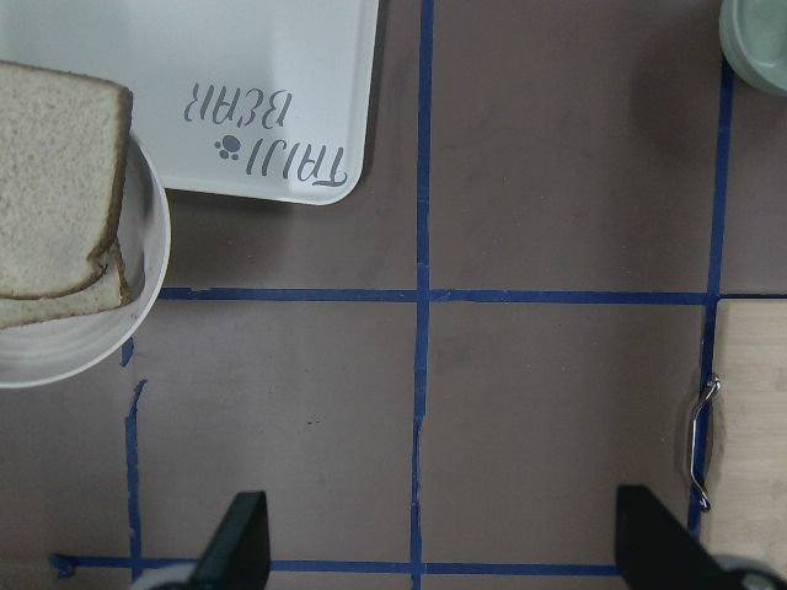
Please report the distance between the fingertips and the bread at pixel (64, 122). Roughly is fine. approx. 282mm
Please report the distance between the fingertips and the plate at pixel (42, 353). Roughly is fine. approx. 303mm
Please report the distance between the fingertips and the wooden board at pixel (744, 523). Roughly is fine. approx. 443mm
